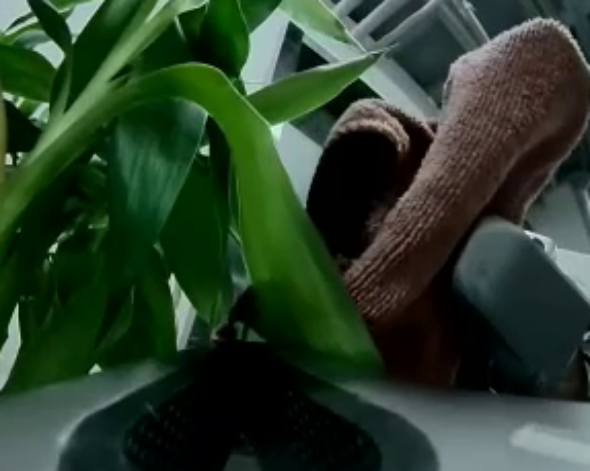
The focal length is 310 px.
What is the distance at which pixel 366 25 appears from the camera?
131.8cm

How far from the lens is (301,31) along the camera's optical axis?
3.576ft

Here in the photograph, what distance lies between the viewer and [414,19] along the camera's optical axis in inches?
49.68

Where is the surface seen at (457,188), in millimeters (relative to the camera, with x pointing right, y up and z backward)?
(40, 11, -73)

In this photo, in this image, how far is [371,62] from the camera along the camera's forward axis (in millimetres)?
246

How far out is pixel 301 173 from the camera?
1.01 metres

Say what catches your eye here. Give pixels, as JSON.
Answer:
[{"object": "cloth", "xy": [469, 169]}]

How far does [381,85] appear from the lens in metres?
1.53

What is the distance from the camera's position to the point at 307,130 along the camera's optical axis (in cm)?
111.3

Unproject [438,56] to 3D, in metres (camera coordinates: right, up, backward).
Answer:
(0.979, 1.124, -1.775)

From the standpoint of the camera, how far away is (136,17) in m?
0.11
